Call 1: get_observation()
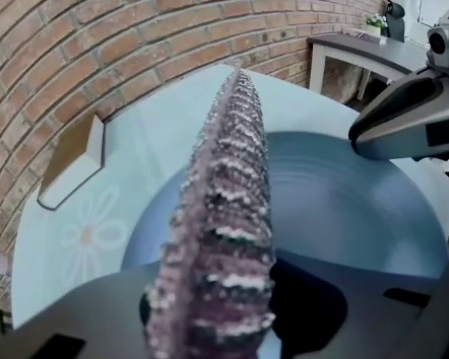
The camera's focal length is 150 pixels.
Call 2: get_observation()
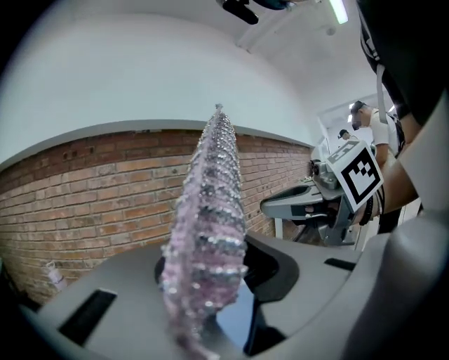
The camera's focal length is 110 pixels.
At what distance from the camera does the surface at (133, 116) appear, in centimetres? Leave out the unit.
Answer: 34.9
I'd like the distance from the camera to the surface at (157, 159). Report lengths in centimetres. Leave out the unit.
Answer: 52.3
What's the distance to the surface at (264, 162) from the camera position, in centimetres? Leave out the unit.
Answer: 100.3
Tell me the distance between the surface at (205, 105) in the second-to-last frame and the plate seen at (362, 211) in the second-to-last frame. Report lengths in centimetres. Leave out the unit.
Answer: 29.0
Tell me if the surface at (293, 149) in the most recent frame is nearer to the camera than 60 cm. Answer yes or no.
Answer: no
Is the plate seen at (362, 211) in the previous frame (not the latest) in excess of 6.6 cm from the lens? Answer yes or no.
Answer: yes
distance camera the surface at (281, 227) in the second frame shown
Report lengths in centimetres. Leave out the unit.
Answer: 93.9
